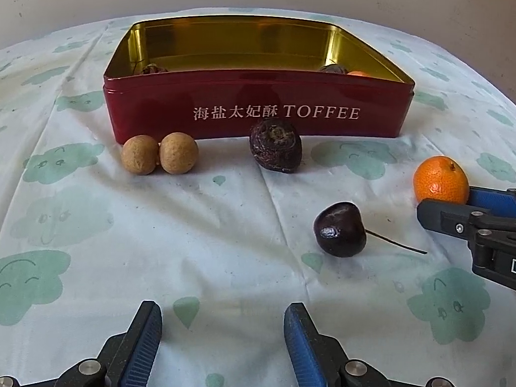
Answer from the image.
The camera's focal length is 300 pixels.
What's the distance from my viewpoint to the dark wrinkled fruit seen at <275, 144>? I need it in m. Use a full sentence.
From where the picture was taken, the dark wrinkled fruit seen at <275, 144> is about 0.174 m away.
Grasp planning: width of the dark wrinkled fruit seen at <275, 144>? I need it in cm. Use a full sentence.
Edge to edge, the dark wrinkled fruit seen at <275, 144> spans 3.2 cm.
